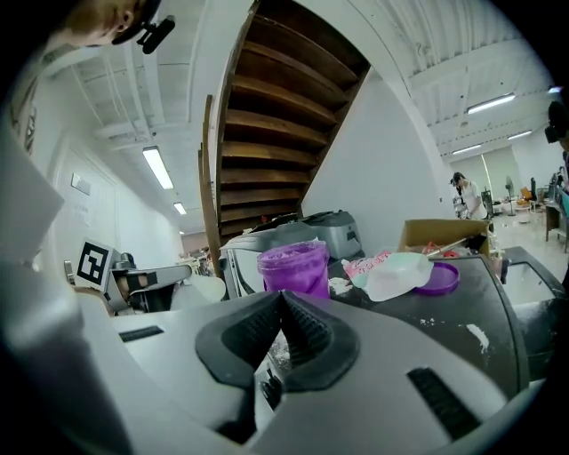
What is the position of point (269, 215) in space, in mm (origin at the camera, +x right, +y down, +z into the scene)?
(-232, -144, 1924)

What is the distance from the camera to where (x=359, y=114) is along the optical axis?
1.053 m

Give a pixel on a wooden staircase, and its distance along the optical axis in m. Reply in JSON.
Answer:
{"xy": [276, 107], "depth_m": 0.944}

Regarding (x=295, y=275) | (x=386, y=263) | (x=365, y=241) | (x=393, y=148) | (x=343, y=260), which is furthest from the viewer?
(x=365, y=241)

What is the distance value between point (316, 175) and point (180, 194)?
3447mm

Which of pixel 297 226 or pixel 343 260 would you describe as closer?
pixel 343 260

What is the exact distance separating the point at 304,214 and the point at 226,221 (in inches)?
44.52

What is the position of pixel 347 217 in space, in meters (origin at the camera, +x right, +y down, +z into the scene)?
(0.583, -0.078, 1.208)

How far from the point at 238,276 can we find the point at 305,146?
1.475m

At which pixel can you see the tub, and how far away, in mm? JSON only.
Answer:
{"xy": [294, 267], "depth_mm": 242}

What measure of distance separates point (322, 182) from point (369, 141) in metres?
0.735

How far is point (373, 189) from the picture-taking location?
1.153 metres

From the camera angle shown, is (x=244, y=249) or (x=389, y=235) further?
(x=389, y=235)

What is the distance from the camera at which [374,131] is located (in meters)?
1.004

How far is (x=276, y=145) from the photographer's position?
1285 mm

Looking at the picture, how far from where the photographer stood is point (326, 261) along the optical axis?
26.8cm

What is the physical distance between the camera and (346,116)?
46.14 inches

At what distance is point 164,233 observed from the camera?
2838 millimetres

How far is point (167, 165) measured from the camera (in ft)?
5.887
